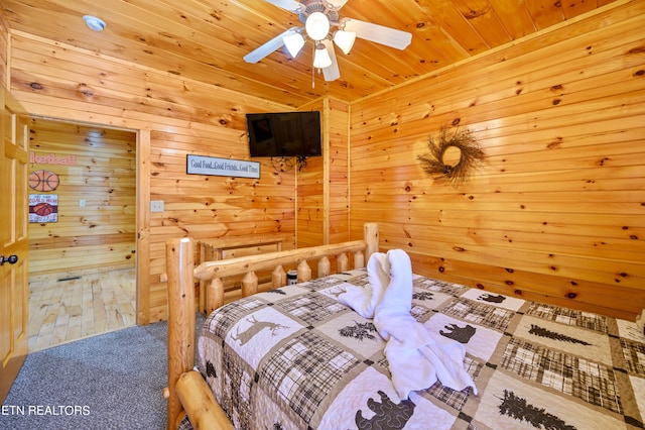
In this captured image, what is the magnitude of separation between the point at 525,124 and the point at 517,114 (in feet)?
0.35

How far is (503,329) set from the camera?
3.83 ft

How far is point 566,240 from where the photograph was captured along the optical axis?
192 cm

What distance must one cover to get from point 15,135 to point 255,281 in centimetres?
204

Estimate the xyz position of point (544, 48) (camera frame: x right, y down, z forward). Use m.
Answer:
(1.68, -1.25, 1.98)

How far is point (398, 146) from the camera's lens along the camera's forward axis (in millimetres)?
2877

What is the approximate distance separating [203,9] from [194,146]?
145 cm

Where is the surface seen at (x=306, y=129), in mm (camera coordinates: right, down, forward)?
(-187, -1018, 3137)

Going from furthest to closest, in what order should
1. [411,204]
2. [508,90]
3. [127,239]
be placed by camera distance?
[127,239]
[411,204]
[508,90]

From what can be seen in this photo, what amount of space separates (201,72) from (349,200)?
218 centimetres

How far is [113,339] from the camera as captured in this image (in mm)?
2402

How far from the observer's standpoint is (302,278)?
1.81 m

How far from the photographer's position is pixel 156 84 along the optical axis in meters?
2.70

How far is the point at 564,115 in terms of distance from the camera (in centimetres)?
190

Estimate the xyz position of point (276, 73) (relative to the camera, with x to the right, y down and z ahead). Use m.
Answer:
(-0.47, -1.45, 2.69)

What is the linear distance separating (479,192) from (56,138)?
6.08 metres

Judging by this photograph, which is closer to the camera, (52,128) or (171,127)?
(171,127)

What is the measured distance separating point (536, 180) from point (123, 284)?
5362mm

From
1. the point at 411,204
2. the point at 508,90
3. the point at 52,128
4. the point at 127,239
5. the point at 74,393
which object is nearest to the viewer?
the point at 74,393

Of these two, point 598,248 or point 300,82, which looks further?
point 300,82

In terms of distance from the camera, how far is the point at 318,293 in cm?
150

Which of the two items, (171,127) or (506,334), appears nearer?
(506,334)

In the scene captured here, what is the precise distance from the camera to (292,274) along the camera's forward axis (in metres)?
2.03
